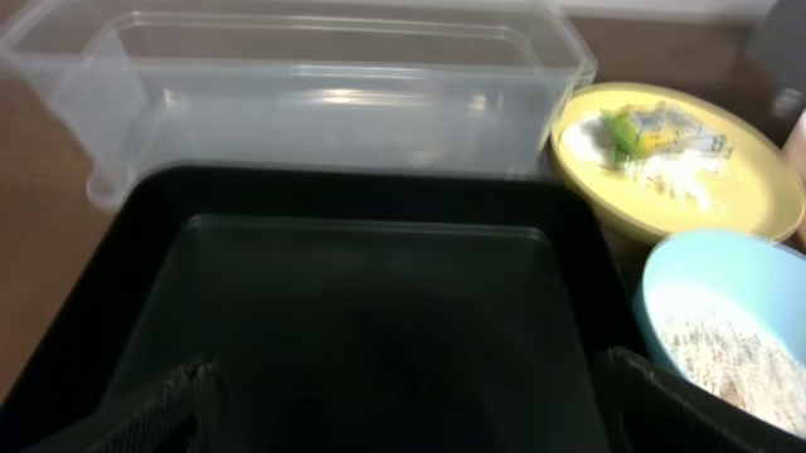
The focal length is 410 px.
Say whether the yellow plate at 757,190 appears up or down from the black tray at 401,303 in the image.
A. up B. down
-> A
Would moving the gripper ahead by 20 cm leave its fingertips short of the black tray at 401,303?
A. Yes B. No
-> B
Which way — right or left — should the gripper move to line up with the yellow plate at 757,190?
A. right B. left
-> A
